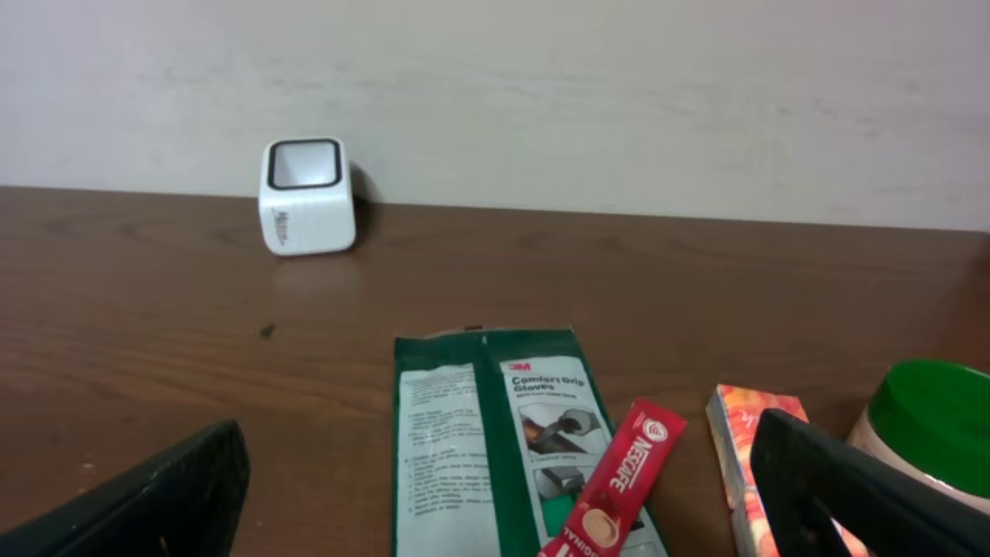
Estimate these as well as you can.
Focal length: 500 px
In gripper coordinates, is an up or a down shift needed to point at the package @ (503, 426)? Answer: Down
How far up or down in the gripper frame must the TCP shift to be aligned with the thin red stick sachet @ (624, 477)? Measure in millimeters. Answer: Down by 137 mm
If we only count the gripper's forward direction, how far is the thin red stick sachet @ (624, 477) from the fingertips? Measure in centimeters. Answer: 12.7 cm
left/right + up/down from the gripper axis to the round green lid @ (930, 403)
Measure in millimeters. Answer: Right by 205 mm; down by 79 mm
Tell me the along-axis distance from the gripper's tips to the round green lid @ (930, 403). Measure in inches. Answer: 4.6 in
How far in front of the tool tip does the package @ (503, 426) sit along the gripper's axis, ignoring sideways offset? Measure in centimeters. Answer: 16.5 cm
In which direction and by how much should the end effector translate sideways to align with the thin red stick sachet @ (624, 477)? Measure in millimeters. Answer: Right by 71 mm
